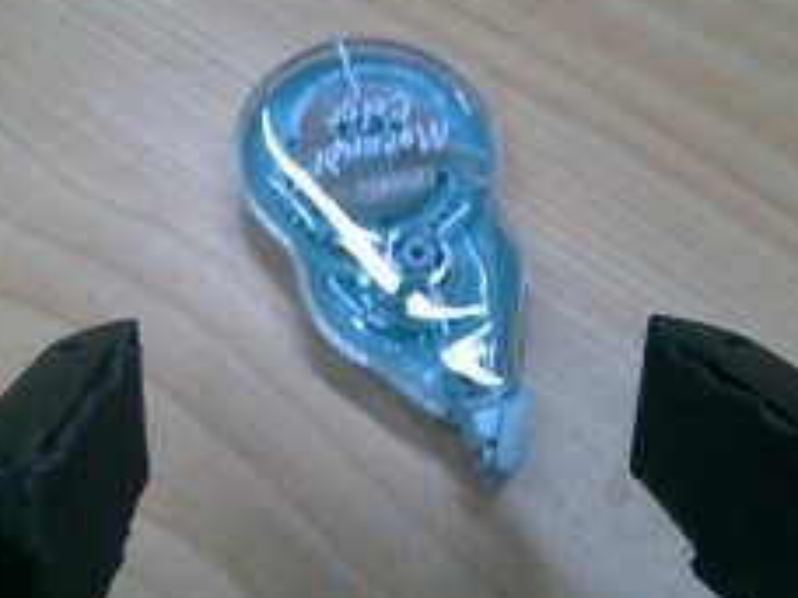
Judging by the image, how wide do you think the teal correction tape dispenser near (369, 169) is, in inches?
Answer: 1.6 in
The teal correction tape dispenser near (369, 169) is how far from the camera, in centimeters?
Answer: 14.1 cm
